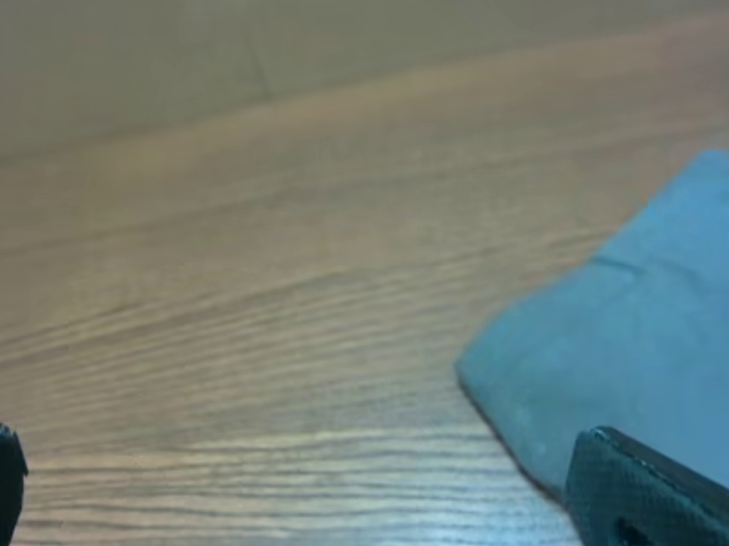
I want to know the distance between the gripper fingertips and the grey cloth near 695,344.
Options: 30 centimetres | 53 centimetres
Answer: 30 centimetres
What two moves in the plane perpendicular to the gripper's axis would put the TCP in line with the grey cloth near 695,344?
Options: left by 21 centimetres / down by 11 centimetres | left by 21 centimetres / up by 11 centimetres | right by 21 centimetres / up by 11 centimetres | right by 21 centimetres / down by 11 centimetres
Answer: right by 21 centimetres / down by 11 centimetres
